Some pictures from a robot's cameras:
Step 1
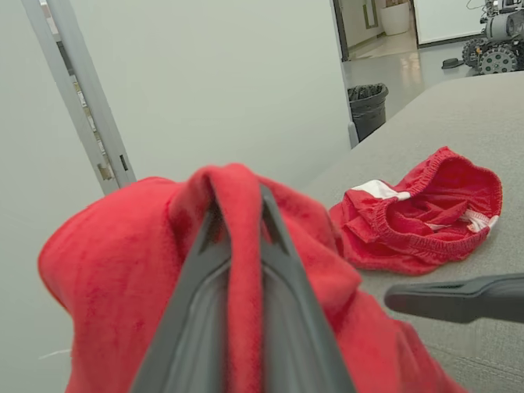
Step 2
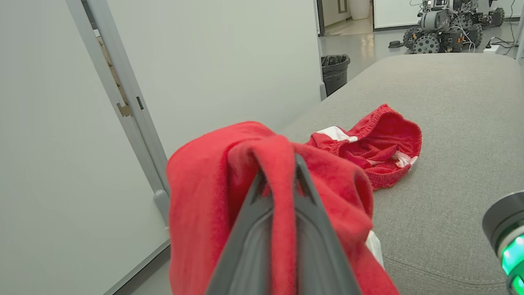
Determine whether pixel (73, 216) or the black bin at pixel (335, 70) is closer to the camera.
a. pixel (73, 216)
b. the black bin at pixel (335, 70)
a

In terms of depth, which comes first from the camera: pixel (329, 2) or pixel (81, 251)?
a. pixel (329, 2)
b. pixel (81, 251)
b

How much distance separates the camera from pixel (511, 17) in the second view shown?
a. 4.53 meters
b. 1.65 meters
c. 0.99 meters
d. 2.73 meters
d

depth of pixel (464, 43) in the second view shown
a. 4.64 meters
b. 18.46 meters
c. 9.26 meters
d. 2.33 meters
d

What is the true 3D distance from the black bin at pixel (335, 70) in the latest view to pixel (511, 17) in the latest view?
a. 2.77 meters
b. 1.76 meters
a

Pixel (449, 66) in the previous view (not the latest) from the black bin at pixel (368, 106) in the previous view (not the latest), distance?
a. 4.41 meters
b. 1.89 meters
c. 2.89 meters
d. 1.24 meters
b

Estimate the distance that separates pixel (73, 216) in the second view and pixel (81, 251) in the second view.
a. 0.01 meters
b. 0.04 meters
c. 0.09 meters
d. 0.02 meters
c

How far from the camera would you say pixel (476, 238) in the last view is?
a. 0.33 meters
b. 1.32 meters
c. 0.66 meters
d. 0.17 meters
a

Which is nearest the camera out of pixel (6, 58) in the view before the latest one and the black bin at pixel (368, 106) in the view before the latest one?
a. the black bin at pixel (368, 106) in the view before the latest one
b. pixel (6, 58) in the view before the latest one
b

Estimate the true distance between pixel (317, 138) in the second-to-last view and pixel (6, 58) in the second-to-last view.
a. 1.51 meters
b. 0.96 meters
b

